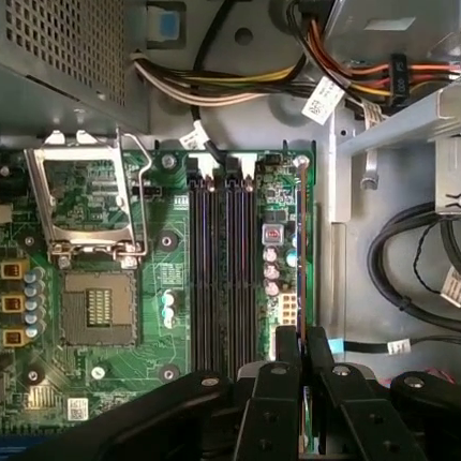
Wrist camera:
Input: In standard pixel coordinates, does the ram have a larger x-coordinate than the CPU socket?
Output: Yes.
Input: Setting something down next to the ram but not between the CPU socket and the ram, which side of the ram should it go, right or left?
Output: Right.
